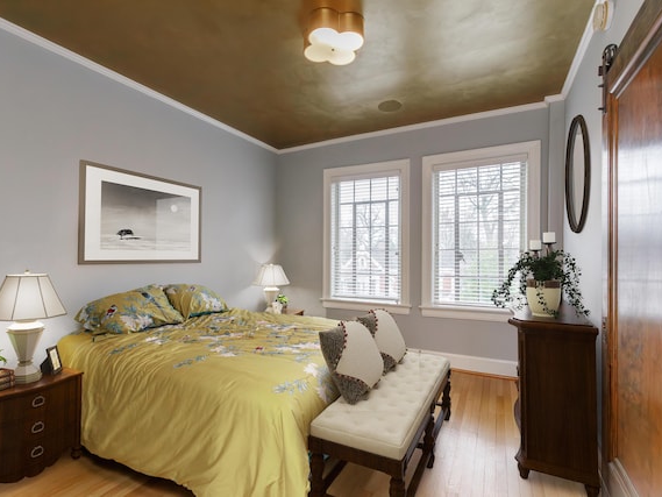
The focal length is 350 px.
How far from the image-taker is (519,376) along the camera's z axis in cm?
208

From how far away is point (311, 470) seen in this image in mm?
1716

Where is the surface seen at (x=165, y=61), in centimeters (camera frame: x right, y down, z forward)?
(-133, -150, 277)

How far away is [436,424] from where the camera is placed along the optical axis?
2345mm

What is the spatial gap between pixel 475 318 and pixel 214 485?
10.2ft

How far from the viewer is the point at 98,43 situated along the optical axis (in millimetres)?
2542

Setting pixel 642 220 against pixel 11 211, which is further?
pixel 11 211

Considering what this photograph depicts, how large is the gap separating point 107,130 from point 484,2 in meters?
3.00

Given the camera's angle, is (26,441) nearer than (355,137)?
Yes

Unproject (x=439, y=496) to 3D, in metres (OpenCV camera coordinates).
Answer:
(0.59, 1.35, 1.92)

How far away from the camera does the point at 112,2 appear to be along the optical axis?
2.13 metres

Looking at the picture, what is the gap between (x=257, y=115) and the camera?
388 centimetres

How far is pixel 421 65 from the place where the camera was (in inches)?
114

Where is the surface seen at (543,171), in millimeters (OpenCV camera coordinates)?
(2161, -782, 3613)

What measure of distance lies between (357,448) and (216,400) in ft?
2.35

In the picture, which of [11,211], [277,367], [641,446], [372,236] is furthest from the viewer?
[372,236]

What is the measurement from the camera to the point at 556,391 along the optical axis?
194 centimetres

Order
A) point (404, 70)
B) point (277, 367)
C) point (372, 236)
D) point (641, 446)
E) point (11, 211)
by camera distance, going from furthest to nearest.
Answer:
point (372, 236) > point (404, 70) > point (11, 211) > point (277, 367) > point (641, 446)

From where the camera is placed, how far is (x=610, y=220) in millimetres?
1733

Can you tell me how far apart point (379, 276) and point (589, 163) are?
98.9 inches

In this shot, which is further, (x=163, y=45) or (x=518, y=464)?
(x=163, y=45)

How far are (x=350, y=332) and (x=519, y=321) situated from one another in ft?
3.09

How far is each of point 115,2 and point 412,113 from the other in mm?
2827
